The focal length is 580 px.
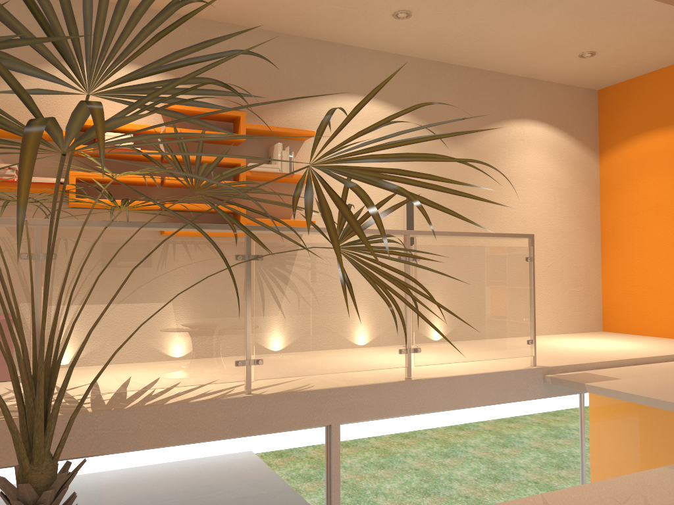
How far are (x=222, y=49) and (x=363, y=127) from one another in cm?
133

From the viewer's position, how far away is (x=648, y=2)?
425 cm

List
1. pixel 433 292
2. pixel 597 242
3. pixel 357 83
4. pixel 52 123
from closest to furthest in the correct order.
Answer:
pixel 52 123
pixel 433 292
pixel 357 83
pixel 597 242

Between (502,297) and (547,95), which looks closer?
(502,297)

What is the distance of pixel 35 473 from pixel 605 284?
5719 millimetres

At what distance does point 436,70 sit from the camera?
540 centimetres

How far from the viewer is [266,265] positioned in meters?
3.14

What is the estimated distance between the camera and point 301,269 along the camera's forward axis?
3.23 metres

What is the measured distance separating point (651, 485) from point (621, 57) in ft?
13.3

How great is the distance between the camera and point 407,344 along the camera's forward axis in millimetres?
3531

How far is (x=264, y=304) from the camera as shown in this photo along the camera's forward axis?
10.3 feet

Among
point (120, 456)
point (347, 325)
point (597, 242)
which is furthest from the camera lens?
point (597, 242)

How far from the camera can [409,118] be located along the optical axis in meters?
5.26

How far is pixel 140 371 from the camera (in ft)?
9.34

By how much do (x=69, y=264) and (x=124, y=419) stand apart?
0.85 meters

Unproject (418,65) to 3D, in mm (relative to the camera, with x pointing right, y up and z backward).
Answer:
(747, 1708, -5324)

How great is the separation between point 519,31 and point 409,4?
107 centimetres

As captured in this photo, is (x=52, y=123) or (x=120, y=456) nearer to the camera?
(x=52, y=123)

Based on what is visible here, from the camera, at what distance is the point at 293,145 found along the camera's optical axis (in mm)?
4771

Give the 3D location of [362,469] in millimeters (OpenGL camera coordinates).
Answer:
(146, -1247, -3355)

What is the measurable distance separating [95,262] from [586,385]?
9.53 ft

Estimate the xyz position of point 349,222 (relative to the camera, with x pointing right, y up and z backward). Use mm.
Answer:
(35, 82, -1595)

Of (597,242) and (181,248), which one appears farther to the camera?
(597,242)
